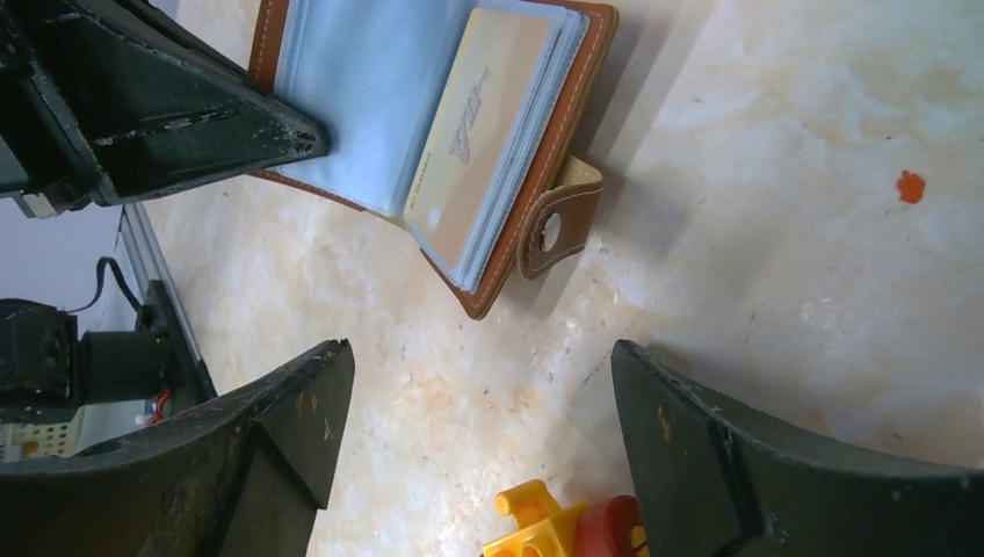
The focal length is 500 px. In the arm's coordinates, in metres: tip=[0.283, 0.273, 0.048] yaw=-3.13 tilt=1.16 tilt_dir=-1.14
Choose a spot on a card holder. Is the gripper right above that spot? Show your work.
Card holder: at (551, 215)
Where the gripper would land: (548, 350)
Offset right in the picture ≈ 0.018 m
Offset up in the picture ≈ 0.040 m
Picture right, in the arm's axes = (cos(yaw), sin(yaw)) = (cos(-3.13), sin(-3.13)) = (-1.000, -0.012)
Picture up, in the arm's axes = (-sin(yaw), cos(yaw)) = (0.012, -1.000)
Move = offset right × picture right + offset up × picture up = 0.018 × (-1.000, -0.012) + 0.040 × (0.012, -1.000) = (-0.018, -0.040) m
New position = tip + move = (0.283, 0.273) + (-0.018, -0.040) = (0.265, 0.233) m
Distance to move = √((-0.018)² + (-0.040)²) = 0.044 m
Lined up (within 0.02 m)? 0.044 ≥ 0.02, so no
